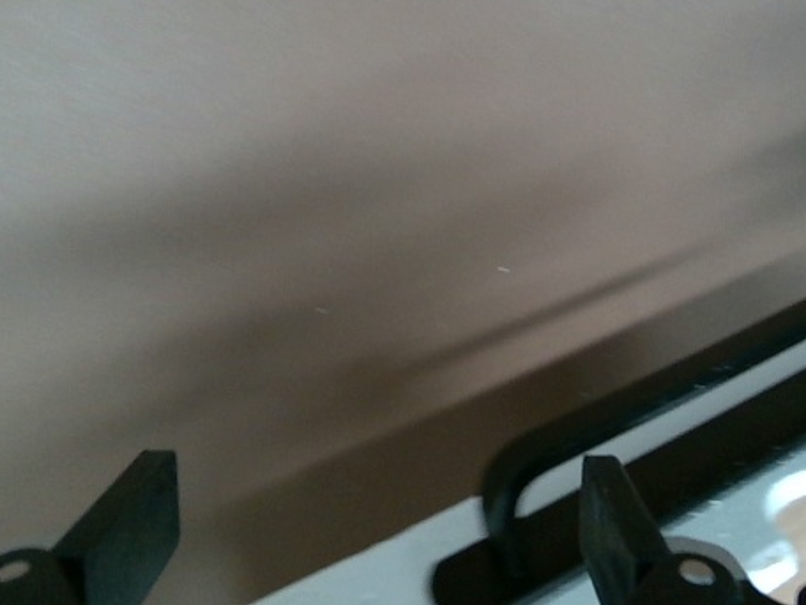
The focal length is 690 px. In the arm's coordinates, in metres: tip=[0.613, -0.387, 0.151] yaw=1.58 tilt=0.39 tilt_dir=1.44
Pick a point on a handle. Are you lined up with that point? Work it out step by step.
Handle: at (684, 432)
Spot straight below the gripper: (271, 304)
Offset right in the picture ≈ 0.124 m
Offset up in the picture ≈ -0.030 m
Picture right, in the arm's axes = (cos(yaw), sin(yaw)) = (cos(1.58), sin(1.58)) = (-0.009, 1.000)
Picture up, in the arm's axes = (-sin(yaw), cos(yaw)) = (-1.000, -0.009)
Move = offset right × picture right + offset up × picture up = 0.124 × (-0.009, 1.000) + (-0.030) × (-1.000, -0.009) = (0.029, 0.124) m
Target = tip + move = (0.613, -0.387) + (0.029, 0.124) = (0.642, -0.263) m
Length of the move = √(0.029² + 0.124²) = 0.127 m
Lined up (within 0.02 m)? 0.127 ≥ 0.02, so no
